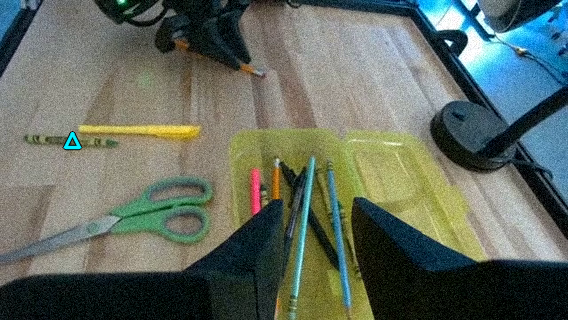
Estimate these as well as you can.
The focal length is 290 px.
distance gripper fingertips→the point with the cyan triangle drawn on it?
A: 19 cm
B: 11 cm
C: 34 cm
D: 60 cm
C
